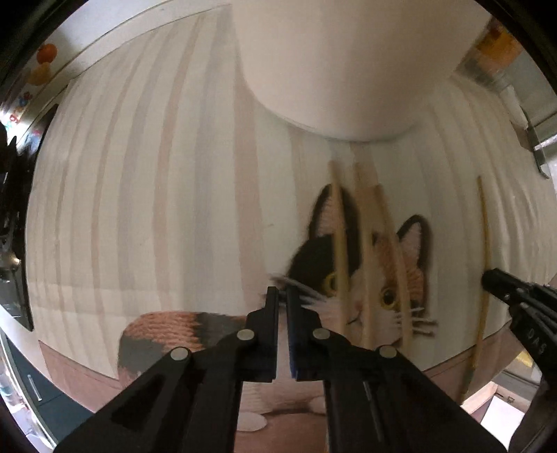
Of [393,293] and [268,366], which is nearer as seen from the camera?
[268,366]

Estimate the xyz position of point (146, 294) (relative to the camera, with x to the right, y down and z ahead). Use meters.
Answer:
(-0.098, 0.042, 0.129)

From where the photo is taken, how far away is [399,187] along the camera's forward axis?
0.140 meters

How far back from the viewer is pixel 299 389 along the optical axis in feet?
0.389

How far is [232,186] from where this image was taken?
0.139 m

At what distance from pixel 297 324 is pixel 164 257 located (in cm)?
10.3

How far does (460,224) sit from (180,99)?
27.9 cm

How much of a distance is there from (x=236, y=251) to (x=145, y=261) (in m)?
0.072

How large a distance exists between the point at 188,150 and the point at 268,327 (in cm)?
13.8

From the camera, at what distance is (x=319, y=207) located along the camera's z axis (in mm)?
137

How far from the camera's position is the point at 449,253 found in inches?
5.25

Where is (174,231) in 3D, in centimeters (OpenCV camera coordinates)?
(-7.4, -0.4, 13.5)

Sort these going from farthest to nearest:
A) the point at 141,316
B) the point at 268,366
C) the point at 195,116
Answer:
the point at 195,116 → the point at 141,316 → the point at 268,366

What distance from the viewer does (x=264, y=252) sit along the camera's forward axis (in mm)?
133

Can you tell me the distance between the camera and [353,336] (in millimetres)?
124

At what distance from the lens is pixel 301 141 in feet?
0.468

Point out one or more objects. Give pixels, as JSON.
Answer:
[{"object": "big white utensil holder", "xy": [348, 62]}]

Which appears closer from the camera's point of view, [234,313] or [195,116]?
[234,313]
